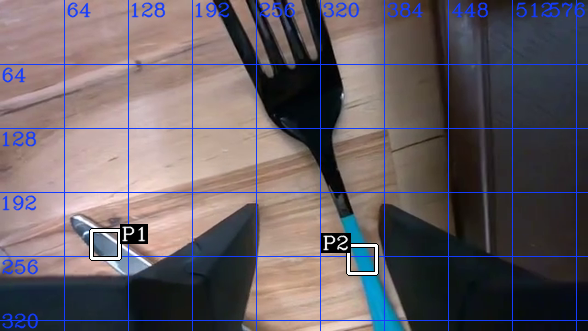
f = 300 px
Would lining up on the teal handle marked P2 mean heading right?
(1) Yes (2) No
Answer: (1)
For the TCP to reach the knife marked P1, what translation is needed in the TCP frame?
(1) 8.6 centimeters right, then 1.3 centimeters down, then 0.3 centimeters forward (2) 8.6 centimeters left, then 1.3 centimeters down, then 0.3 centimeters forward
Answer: (2)
